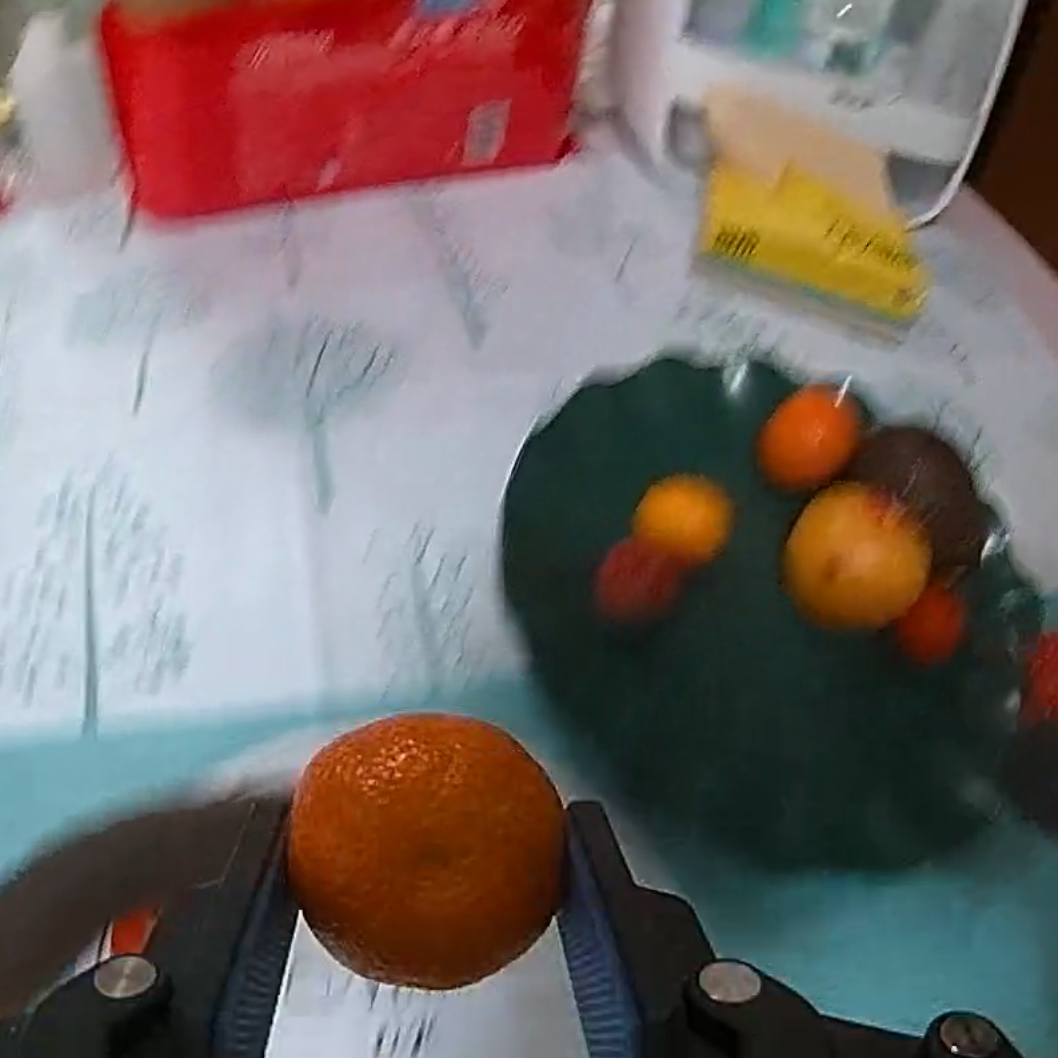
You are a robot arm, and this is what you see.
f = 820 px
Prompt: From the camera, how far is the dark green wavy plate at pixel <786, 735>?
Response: Approximately 10.8 inches.

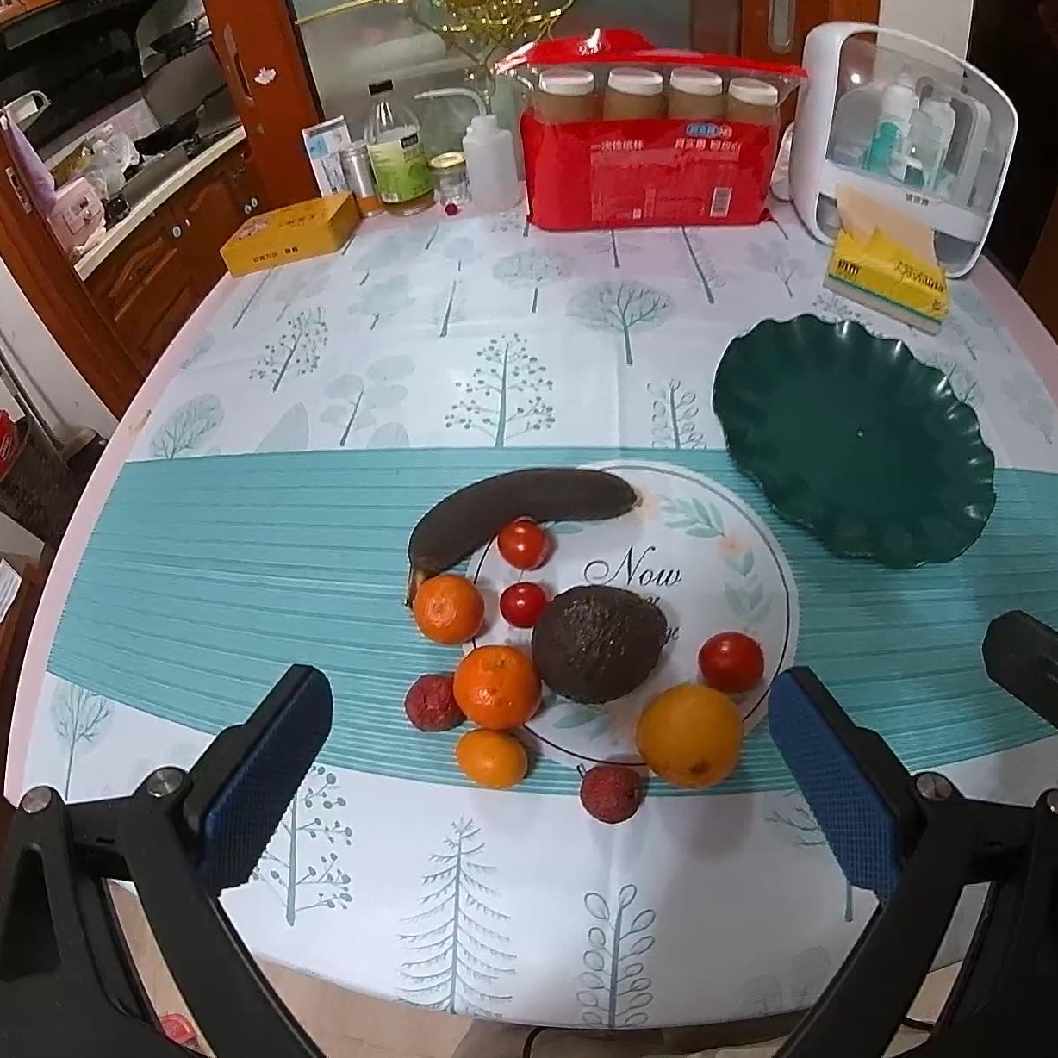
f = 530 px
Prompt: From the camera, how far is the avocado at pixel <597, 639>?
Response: Approximately 9.4 inches.

